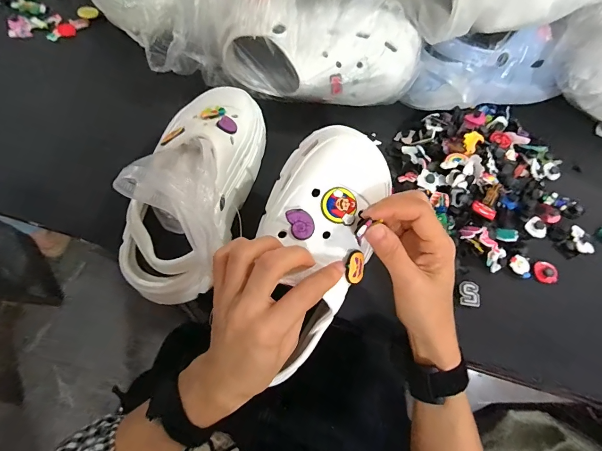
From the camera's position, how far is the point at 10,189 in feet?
2.866

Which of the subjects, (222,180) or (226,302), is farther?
(222,180)

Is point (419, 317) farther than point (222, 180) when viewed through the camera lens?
No

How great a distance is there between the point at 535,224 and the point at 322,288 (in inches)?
12.41

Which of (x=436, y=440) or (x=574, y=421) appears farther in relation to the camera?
(x=574, y=421)

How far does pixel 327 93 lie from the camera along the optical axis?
0.441 meters

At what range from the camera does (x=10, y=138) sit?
0.803 meters

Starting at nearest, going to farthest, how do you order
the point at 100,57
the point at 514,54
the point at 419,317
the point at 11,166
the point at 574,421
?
the point at 419,317 → the point at 514,54 → the point at 100,57 → the point at 574,421 → the point at 11,166

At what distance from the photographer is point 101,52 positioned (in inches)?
23.20

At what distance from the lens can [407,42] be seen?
0.409 metres

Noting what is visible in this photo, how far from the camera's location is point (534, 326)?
702mm

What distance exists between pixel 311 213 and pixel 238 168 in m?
0.116

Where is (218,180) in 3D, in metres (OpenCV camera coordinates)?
(-0.076, -0.041, 0.324)

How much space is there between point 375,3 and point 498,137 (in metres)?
0.222

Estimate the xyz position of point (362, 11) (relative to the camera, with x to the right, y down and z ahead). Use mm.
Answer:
(69, -243, 399)

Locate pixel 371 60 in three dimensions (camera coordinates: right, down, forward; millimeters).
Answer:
(80, -190, 405)

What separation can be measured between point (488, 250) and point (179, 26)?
1.438 ft

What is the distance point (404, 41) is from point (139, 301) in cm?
109.8

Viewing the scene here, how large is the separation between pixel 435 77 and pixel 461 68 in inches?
1.16

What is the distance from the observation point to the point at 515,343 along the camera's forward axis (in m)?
0.724

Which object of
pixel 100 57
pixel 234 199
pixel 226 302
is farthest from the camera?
pixel 100 57

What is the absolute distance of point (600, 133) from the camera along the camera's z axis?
516 mm

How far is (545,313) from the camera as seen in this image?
69.2 cm
